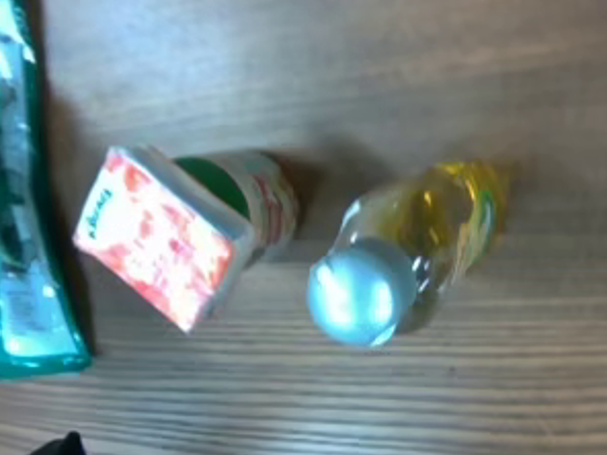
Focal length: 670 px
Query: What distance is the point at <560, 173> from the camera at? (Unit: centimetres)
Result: Around 32.4 centimetres.
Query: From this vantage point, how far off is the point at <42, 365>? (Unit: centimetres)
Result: About 47.8 centimetres.
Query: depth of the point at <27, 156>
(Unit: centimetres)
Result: 44.7 centimetres or so.
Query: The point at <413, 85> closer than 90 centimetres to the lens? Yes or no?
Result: yes
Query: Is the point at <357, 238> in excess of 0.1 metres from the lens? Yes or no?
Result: yes
